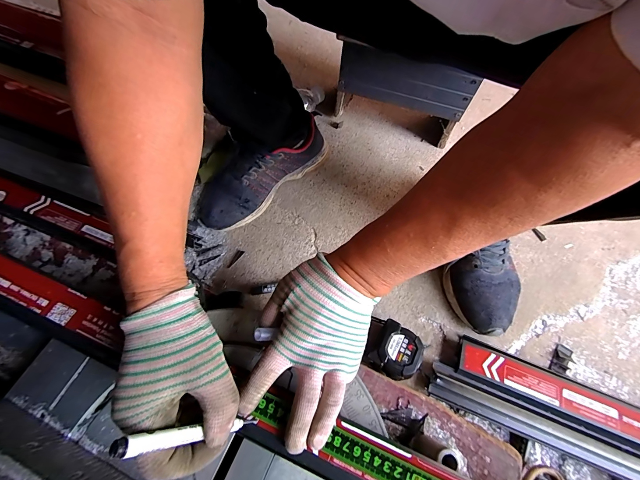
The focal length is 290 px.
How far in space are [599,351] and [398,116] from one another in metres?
0.569

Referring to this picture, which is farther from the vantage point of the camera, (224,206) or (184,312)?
(224,206)

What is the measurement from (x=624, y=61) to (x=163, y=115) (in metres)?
0.295

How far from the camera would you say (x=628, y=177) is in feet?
0.561

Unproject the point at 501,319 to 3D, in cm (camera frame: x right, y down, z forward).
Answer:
(26.6, 11.6, 41.8)

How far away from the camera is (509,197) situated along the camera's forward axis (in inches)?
7.70

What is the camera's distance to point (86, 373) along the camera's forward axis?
307mm

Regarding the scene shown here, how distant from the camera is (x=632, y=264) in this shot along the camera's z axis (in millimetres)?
518

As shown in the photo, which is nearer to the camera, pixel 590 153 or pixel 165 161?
pixel 590 153

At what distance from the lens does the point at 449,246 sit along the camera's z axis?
236mm

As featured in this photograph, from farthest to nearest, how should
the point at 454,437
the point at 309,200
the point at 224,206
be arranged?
the point at 309,200 → the point at 224,206 → the point at 454,437

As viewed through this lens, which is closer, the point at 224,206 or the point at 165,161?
the point at 165,161

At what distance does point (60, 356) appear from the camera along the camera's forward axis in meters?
0.312

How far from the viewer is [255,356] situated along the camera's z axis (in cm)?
32.0

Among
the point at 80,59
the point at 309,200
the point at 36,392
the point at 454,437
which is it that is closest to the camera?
the point at 80,59

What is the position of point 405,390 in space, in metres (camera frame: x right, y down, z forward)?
(0.113, 0.198, 0.376)

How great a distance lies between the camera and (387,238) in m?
0.256

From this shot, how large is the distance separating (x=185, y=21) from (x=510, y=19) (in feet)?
0.772

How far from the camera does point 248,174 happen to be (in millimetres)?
481

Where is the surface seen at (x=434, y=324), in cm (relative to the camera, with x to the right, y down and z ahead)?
(18.1, 13.4, 45.0)

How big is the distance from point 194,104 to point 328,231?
1.041 ft

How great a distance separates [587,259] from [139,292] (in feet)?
2.249

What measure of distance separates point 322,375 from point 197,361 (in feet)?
0.371
